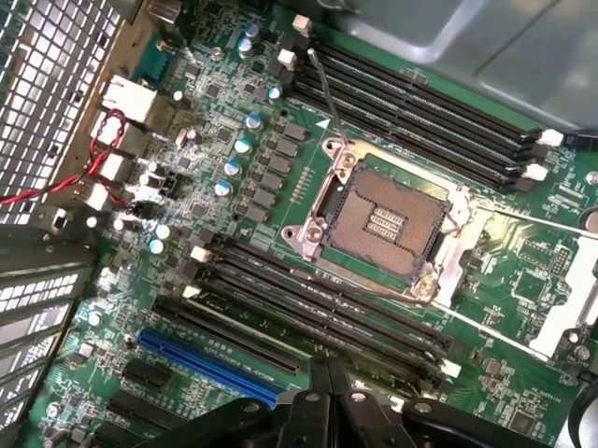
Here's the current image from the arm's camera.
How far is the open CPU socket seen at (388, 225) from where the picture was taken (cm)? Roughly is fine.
21 centimeters, roughly.
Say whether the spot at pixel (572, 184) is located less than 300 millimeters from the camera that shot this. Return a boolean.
true
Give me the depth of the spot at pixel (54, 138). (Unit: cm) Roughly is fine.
17 centimeters.
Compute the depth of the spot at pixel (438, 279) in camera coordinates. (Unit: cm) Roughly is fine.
Approximately 21 centimeters.
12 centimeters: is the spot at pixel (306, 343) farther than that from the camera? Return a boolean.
true
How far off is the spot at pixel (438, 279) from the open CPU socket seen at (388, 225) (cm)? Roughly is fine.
4 centimeters
